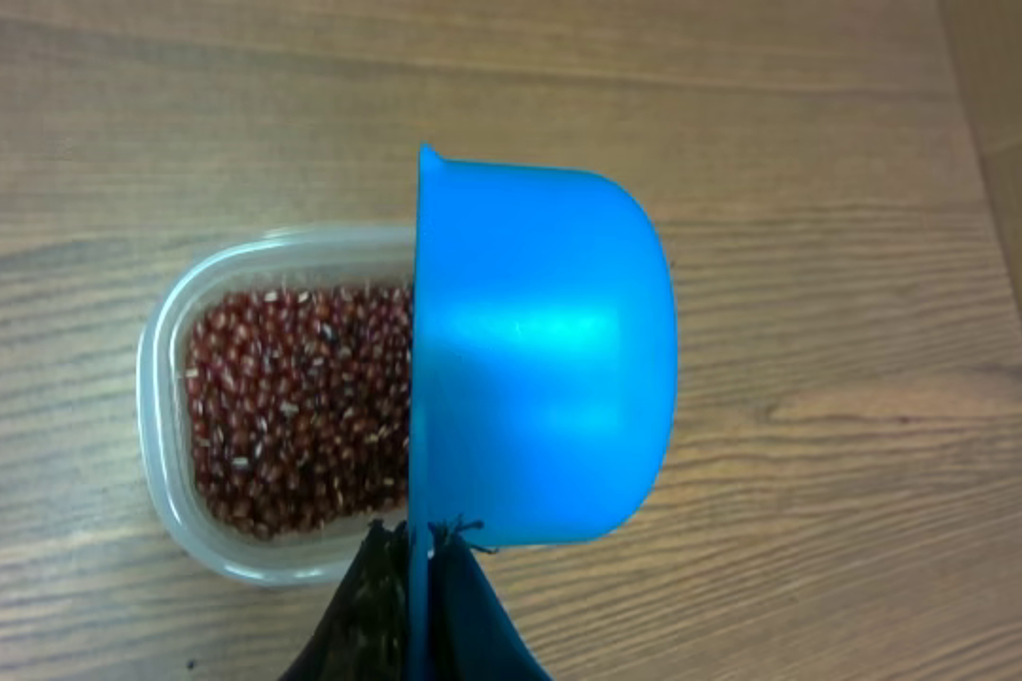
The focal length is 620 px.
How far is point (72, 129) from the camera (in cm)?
26.1
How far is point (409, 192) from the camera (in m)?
0.307
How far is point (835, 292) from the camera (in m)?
0.389
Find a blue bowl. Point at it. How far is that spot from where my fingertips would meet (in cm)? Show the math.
Where the fingertips would meet: at (429, 563), depth: about 9.5 cm
Blue bowl: at (542, 407), depth: about 9.5 cm
Ahead = object depth - fingertip depth = 9.5 - 9.5 = 0.0 cm
Right of the fingertips: about 1.7 cm
Down from the fingertips: about -2.4 cm
Total distance = sqrt(ahead^2 + right^2 + down^2) = sqrt(0.0^2 + 1.7^2 + (-2.4)^2) = 2.9 cm
